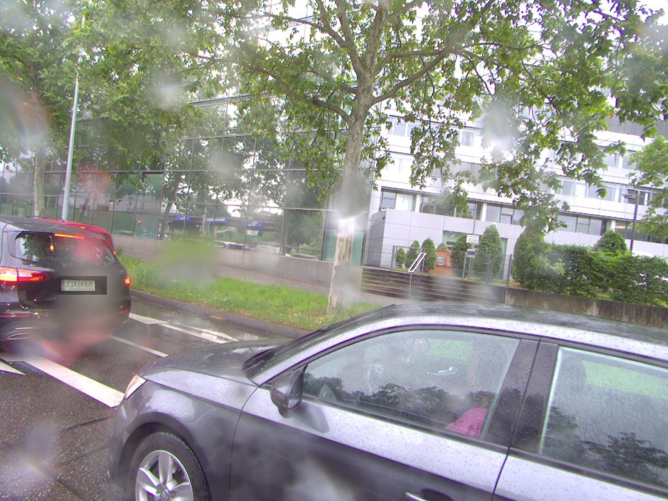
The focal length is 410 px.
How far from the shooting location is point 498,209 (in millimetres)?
47391

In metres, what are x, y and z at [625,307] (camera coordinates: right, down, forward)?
(10.01, 1.91, 14.61)

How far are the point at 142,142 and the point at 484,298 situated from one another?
1578 cm

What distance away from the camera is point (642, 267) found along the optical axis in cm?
1466

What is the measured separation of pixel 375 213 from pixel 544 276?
92.9ft

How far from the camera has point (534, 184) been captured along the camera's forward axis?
8.90 metres

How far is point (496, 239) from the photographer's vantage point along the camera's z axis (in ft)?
66.9

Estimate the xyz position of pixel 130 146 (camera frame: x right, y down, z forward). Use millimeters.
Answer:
(-8990, -4410, 17875)

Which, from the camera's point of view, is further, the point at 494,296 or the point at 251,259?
the point at 251,259

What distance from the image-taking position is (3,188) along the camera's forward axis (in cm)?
3846

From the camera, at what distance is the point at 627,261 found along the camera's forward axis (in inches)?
589

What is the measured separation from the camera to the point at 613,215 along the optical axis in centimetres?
4702

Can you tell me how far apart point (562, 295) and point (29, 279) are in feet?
53.3

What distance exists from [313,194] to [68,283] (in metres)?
27.6

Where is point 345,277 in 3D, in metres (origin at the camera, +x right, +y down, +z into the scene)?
(0.28, 0.62, 9.97)

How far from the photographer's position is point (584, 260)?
15403 millimetres

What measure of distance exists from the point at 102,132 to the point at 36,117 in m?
2.31

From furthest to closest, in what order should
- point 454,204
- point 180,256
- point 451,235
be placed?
point 451,235 → point 180,256 → point 454,204

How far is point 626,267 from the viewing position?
15.0 metres

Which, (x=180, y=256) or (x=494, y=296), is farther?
(x=180, y=256)

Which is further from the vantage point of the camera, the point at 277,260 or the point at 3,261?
the point at 277,260

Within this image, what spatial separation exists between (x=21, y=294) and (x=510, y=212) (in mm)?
50092

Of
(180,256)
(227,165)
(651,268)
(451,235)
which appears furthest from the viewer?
(451,235)
